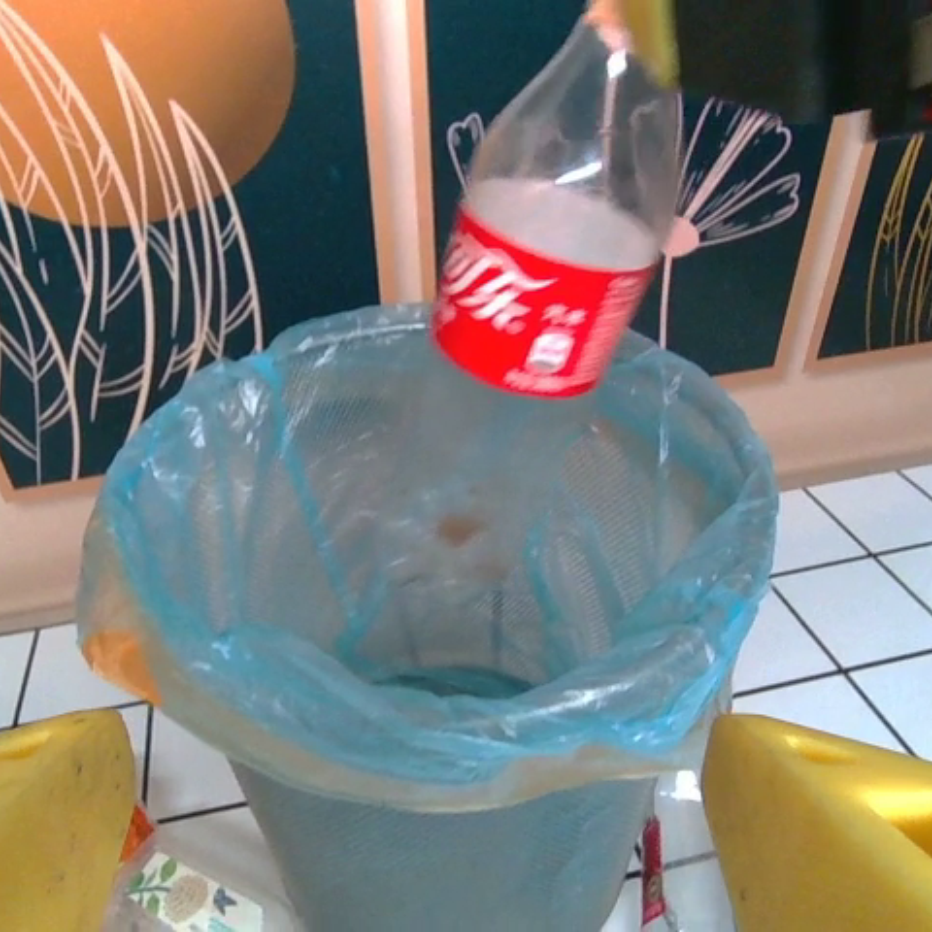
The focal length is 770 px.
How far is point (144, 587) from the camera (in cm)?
25.9
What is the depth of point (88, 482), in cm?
61.9
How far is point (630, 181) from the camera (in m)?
0.19
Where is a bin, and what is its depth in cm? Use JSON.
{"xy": [430, 709], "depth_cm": 21.0}
